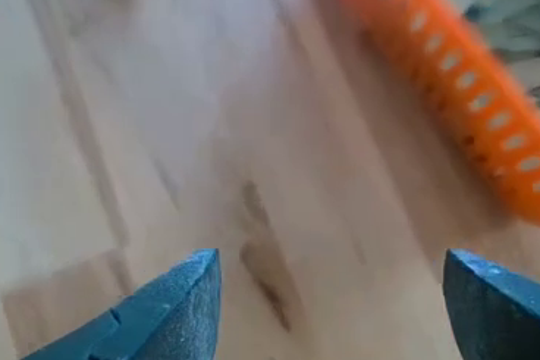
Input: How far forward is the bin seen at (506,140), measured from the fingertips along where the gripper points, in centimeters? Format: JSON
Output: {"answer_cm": 2.9}
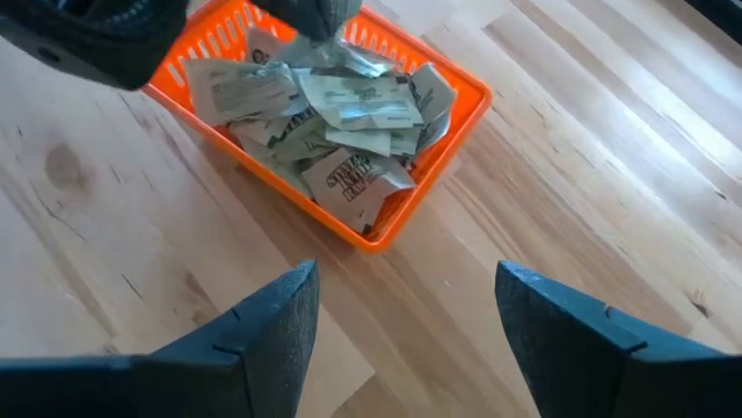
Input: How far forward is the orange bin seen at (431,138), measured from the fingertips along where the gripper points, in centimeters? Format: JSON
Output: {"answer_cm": 10.8}
